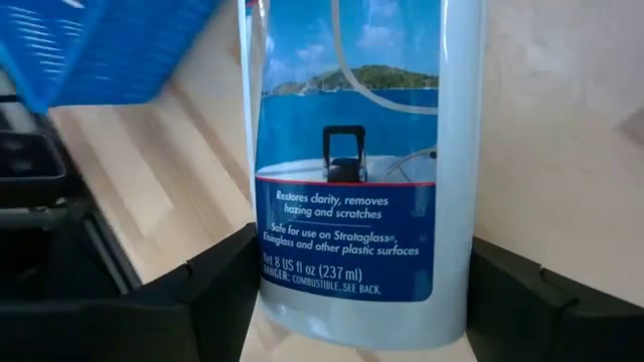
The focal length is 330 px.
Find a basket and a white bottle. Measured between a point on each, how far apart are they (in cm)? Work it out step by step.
Basket: at (93, 51), depth ≈ 14.6 cm
White bottle: at (365, 201), depth ≈ 7.4 cm
Difference in the image plane ≈ 13.0 cm
Depth difference = 14.6 - 7.4 = 7.2 cm
Total distance = √(difference in the image plane² + depth difference²) = √(13.0² + 7.2²) = 14.9 cm
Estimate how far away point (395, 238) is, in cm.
7.5
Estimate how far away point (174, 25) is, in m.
0.167
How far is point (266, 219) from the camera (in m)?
0.087
